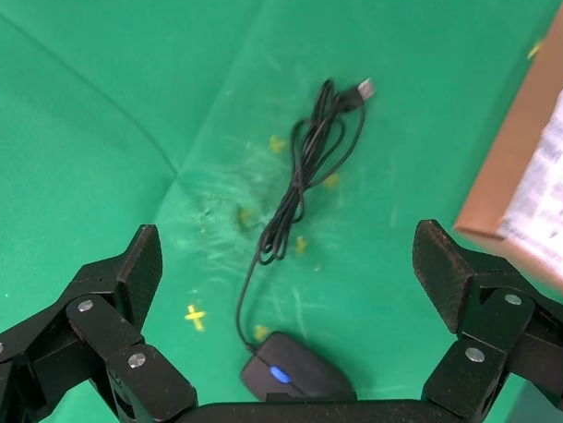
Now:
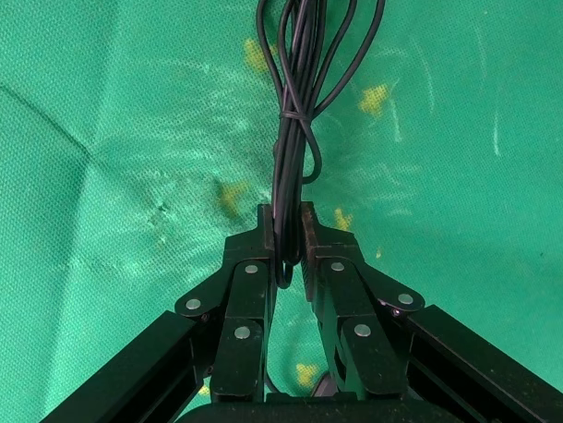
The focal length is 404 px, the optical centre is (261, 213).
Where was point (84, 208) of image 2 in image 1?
[166, 203]
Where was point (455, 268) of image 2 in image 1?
[359, 287]
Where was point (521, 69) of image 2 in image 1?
[412, 182]
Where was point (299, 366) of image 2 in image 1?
[258, 326]
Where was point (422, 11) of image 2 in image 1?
[364, 141]
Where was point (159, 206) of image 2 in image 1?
[206, 212]
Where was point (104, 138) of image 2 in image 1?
[187, 169]
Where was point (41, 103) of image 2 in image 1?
[161, 144]
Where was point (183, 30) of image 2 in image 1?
[241, 124]
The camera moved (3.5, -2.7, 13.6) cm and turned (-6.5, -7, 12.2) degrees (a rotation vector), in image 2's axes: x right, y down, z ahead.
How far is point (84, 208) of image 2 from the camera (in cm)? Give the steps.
Same point in image 1: (166, 203)
Lens distortion: small
Without the rotation = (166, 203) rotated by (6.5, 7, -12.2) degrees = (211, 173)
Disparity in x = 211 − 84 = 127 px
Pixels from centre = 211 − 261 = -50 px
Depth = (focal length × move right − pixels from centre × move ahead) ÷ disparity = (404 × 3.5 − (-50) × 13.6) ÷ 127 = (1414 − (-680)) ÷ 127 = 2094 ÷ 127 = 16.5 cm
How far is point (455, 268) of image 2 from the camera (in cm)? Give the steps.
Same point in image 1: (359, 287)
Lens distortion: small
Without the rotation = (359, 287) rotated by (6.5, 7, -12.2) degrees = (420, 214)
Disparity in y = 214 − 268 = -54 px
Pixels from centre = 214 − 213 = 1 px
Depth = (focal length × move down − pixels from centre × move ahead) ÷ disparity = (404 × (-2.7) − 1 × 13.6) ÷ (-54) = (-1090.8 − 13.6) ÷ (-54) = -1104.4 ÷ (-54) = 20.5 cm
